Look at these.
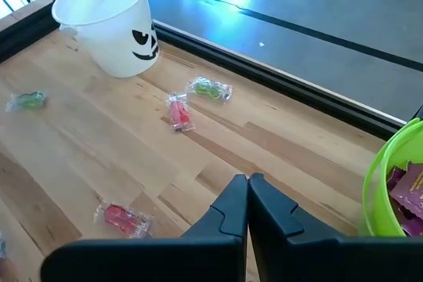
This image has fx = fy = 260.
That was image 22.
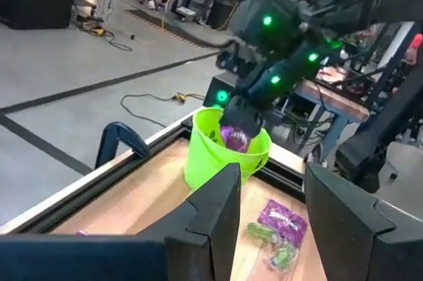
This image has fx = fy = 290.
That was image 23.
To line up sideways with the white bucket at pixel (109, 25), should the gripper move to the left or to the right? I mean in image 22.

left

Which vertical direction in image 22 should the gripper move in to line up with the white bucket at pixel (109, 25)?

up

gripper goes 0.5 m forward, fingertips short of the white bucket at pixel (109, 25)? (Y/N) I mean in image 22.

N

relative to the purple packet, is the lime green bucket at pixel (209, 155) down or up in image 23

up

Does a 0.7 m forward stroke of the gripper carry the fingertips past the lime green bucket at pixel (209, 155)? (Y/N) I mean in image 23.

Y

